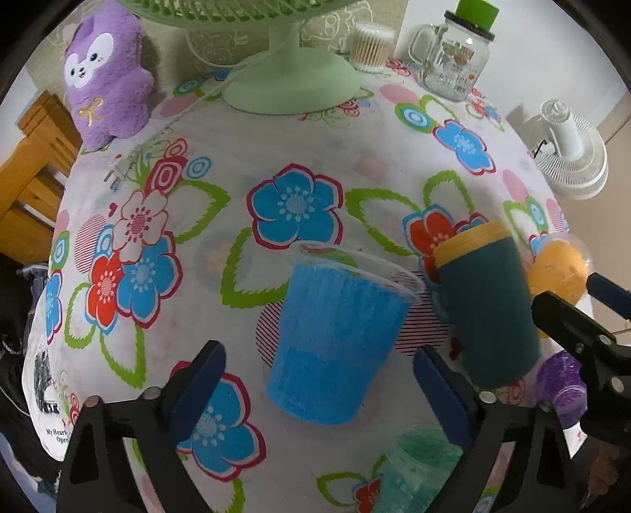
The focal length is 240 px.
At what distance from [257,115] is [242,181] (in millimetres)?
94

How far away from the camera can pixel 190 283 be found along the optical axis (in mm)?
163

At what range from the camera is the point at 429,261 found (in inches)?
6.92

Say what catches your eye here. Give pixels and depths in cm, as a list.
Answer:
- flowered tablecloth (236, 158): 19.5 cm
- blue plastic cup (335, 339): 10.3 cm

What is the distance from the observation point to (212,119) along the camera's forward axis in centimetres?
21.0

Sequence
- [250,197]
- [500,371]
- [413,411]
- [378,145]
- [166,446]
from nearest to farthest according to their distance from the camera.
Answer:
[166,446], [500,371], [413,411], [250,197], [378,145]

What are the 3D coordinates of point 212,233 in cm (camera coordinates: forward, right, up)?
(17.4, -8.2, 3.2)

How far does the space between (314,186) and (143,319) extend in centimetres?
17.6

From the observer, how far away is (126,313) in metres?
0.153

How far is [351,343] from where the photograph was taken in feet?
0.333

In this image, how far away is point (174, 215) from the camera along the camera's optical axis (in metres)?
0.177

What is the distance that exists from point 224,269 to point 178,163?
0.130 metres

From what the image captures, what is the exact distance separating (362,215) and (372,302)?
4.08 inches

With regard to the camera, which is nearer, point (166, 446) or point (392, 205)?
point (166, 446)

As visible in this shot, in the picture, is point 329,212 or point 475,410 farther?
point 329,212

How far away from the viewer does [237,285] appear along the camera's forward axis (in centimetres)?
16.4

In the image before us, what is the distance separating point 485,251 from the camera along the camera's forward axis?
0.404 feet

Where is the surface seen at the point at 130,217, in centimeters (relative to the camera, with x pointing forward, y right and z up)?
(17.5, -17.9, 5.5)
